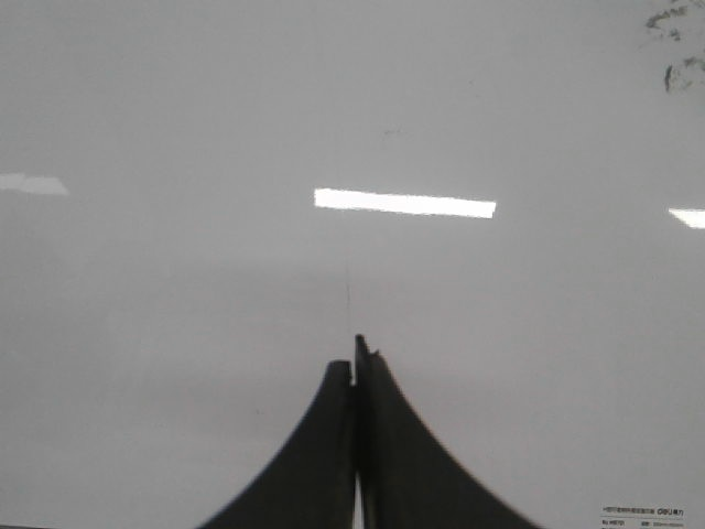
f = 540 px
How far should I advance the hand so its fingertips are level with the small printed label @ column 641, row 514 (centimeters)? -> Roughly 15.2 cm
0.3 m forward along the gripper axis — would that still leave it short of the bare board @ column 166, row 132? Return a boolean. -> False
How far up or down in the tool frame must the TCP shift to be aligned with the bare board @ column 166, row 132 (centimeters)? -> Up by 2.5 cm
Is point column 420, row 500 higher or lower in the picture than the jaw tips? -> Lower
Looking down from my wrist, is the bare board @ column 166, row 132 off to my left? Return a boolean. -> True
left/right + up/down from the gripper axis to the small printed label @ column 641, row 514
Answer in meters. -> Right by 0.169 m; down by 0.188 m
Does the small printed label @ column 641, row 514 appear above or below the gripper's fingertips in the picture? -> Below
